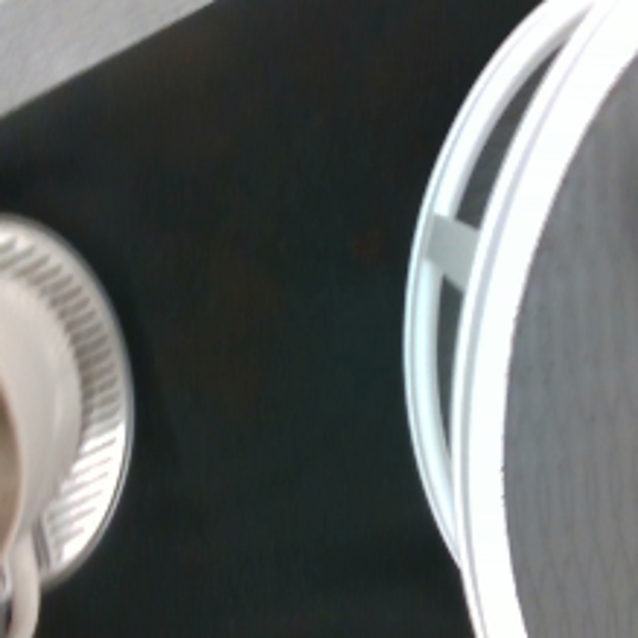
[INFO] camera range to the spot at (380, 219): 45.2 cm
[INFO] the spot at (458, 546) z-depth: 30.3 cm
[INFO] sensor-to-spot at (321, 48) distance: 44.2 cm
